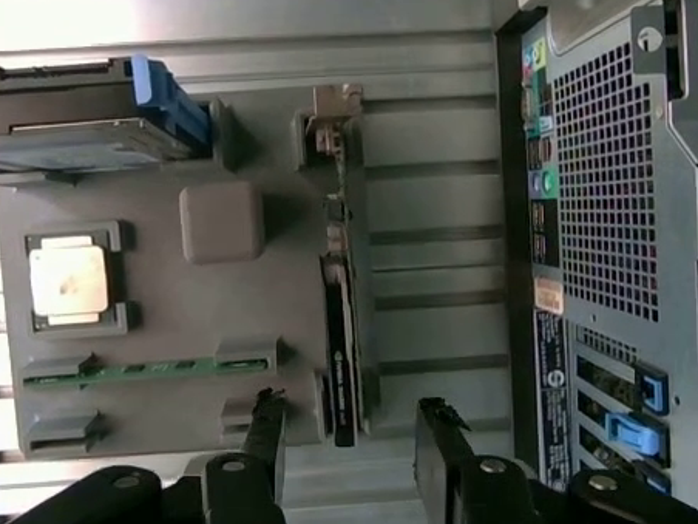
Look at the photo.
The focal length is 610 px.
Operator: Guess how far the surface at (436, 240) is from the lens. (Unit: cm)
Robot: 37.4 centimetres.
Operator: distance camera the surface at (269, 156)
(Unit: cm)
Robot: 35.8 centimetres.
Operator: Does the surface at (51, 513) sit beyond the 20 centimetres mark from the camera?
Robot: No.
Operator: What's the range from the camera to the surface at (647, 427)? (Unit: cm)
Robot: 24.5 centimetres.
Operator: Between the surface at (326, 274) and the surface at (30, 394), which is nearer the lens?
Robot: The surface at (326, 274).
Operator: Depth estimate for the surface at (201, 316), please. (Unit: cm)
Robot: 36.0 centimetres.
